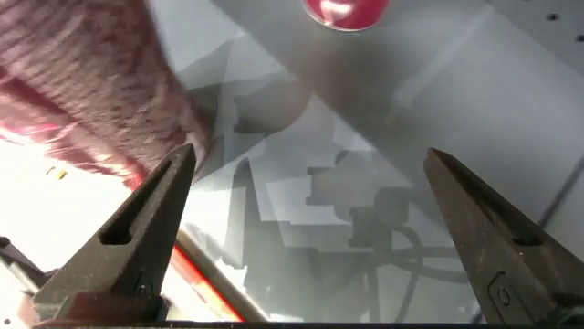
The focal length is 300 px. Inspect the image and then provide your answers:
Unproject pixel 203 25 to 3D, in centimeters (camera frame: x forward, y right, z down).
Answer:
(23.1, -6.8, -11.0)

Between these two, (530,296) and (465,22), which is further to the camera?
(465,22)

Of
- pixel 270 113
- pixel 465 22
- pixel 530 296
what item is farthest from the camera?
pixel 465 22

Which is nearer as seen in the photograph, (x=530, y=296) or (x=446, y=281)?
(x=530, y=296)

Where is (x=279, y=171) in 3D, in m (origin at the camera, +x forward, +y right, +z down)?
(0.194, -0.007, 0.004)

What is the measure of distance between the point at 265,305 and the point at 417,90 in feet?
0.602

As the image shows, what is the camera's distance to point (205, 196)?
7.30 inches

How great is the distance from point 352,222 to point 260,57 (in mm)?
138

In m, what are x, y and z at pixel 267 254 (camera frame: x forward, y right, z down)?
(0.178, -0.014, 0.053)

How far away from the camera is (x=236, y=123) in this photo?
20.3 cm

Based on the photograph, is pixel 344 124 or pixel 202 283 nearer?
pixel 202 283

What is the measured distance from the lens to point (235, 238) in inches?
7.04

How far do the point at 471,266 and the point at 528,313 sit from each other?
0.076ft

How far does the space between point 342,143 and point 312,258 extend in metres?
0.078

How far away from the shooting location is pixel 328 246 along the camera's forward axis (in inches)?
7.23

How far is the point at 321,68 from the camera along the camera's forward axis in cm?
22.1

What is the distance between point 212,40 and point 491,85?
0.727 ft

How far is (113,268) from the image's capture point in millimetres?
69

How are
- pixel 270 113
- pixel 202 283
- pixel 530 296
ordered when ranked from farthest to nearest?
1. pixel 270 113
2. pixel 202 283
3. pixel 530 296

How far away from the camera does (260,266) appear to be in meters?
0.175

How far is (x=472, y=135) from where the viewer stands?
0.219 m

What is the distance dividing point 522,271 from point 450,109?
0.178 meters

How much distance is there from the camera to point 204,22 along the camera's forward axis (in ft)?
0.762
